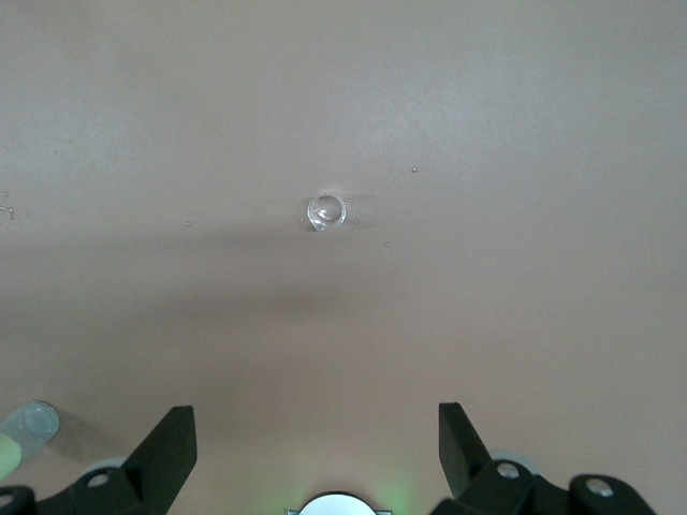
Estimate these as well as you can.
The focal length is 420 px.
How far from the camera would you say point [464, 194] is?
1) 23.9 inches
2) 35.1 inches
1
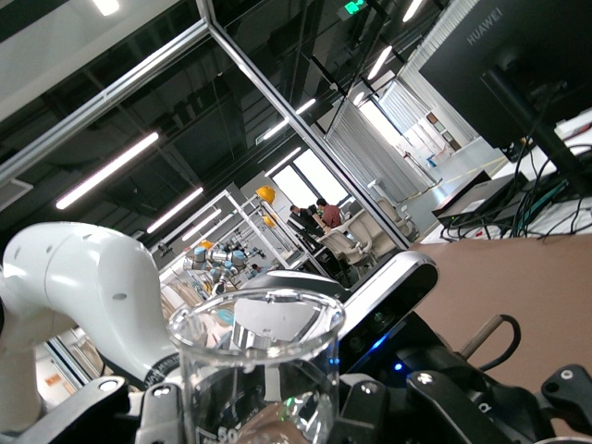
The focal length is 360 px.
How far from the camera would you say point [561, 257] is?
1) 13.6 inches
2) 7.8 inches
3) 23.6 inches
3
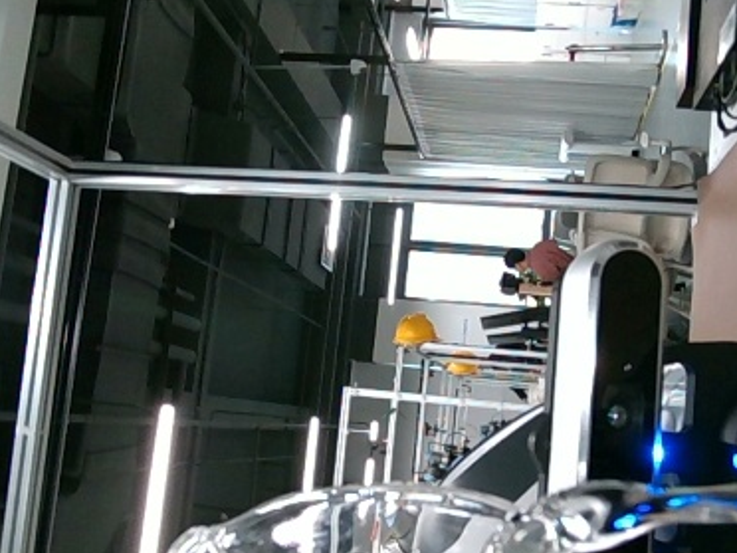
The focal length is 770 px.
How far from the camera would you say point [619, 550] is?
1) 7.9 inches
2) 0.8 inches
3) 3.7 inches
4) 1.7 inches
1
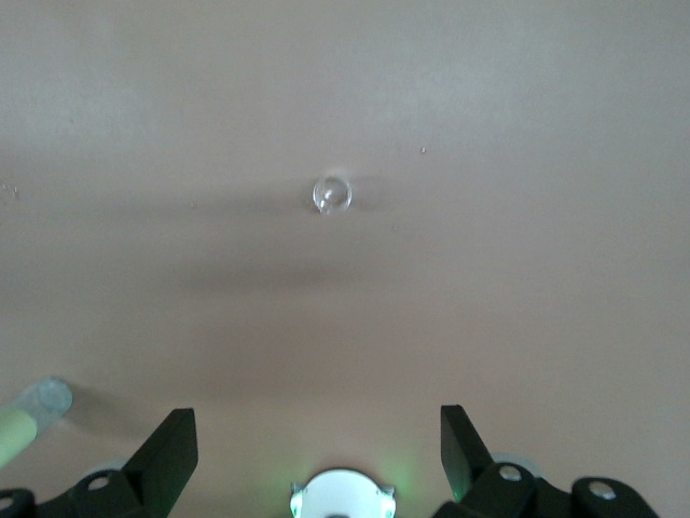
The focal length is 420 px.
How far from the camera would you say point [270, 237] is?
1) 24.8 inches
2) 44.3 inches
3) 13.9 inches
1
